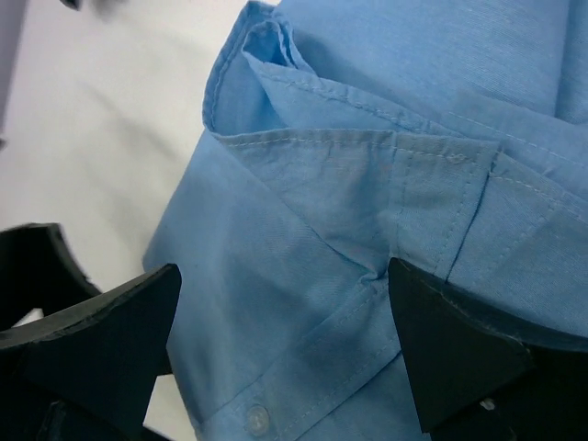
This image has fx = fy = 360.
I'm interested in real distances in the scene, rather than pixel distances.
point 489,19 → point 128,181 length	10.1 inches
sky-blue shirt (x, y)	349,157
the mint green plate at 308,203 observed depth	mint green plate not found
